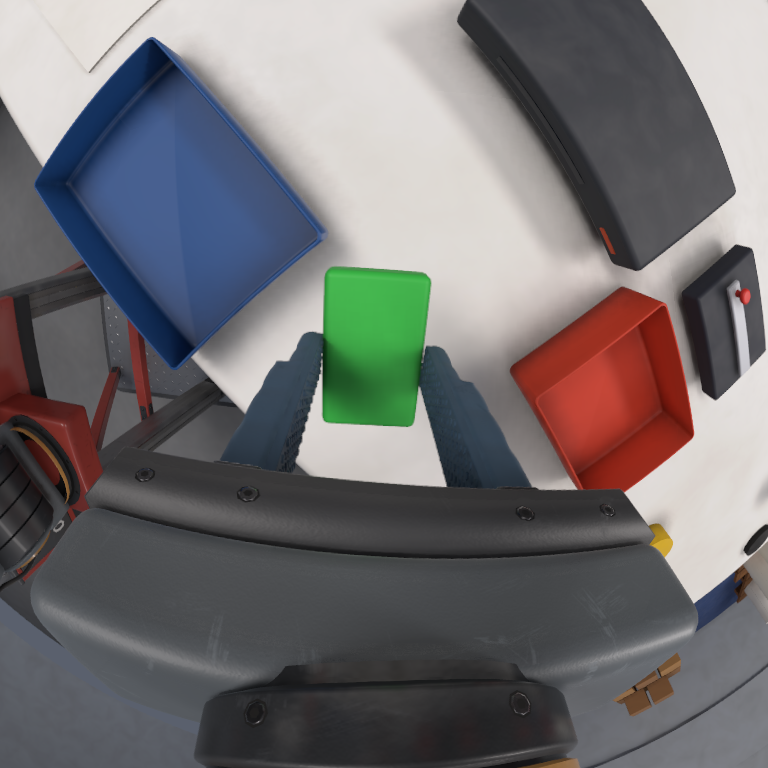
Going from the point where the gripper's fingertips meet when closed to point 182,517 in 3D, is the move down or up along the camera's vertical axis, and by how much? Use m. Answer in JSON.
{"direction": "down", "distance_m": 0.039}

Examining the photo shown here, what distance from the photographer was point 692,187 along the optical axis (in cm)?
25.2

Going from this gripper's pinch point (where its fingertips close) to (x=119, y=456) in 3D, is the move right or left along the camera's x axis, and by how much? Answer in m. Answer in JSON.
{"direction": "left", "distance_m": 0.054}

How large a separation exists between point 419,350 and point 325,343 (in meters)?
0.050

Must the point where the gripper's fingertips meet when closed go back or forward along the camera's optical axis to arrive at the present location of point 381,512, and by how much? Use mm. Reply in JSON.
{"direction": "back", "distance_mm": 137}

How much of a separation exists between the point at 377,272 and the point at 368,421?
0.085 metres

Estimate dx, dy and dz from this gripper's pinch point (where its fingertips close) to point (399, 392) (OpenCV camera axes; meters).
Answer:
(0.015, 0.019, 0.002)

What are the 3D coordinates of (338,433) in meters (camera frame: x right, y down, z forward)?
(-0.054, 0.059, 0.440)

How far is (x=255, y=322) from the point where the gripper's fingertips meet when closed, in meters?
0.220

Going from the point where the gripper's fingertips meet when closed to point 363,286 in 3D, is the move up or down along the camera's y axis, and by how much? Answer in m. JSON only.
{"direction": "up", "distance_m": 0.035}

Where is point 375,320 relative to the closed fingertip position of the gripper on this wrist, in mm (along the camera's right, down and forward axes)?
(2, -19, -16)

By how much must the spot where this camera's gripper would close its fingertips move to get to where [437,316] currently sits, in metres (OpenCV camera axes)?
(0.062, -0.057, 0.177)

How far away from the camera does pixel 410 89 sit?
0.927ft

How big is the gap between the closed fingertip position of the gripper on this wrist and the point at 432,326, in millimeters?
196

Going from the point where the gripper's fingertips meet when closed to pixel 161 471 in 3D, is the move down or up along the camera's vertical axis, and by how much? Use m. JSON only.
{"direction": "down", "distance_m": 0.033}

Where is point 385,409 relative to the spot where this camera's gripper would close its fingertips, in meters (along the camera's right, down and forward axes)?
(0.007, 0.028, 0.007)

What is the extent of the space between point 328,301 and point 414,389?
6.8cm

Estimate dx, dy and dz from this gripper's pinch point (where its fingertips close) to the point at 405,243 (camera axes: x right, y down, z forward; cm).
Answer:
(2.8, -12.4, 14.3)

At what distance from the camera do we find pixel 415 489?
7.9cm

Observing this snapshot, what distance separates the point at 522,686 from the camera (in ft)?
0.114
